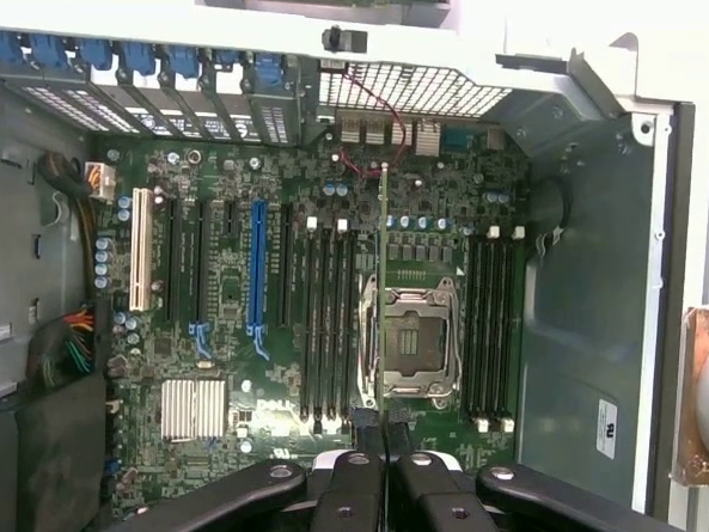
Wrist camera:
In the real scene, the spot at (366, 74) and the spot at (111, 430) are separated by 11.9 in, point to point.
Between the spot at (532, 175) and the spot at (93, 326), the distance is 13.3 in.
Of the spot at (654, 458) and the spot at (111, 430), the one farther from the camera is the spot at (111, 430).
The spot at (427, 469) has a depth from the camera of 4.1 in.
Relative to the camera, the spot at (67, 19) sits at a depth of 7.6 in.
